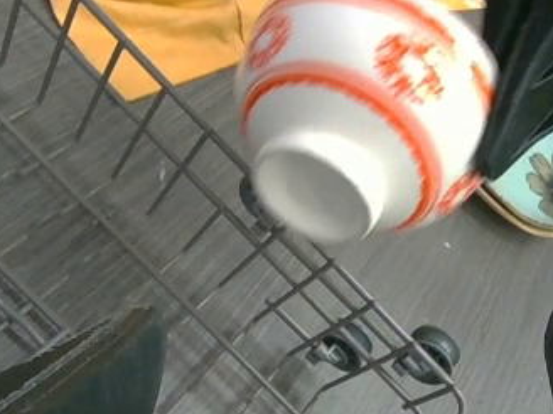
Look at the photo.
Splitting the image down the middle, would the left piece hold more or less of the cup than the right piece? Answer: Less.
Which side edge, right or left, would the cup leave the frame through if it took the longest horizontal path out? Answer: Left.
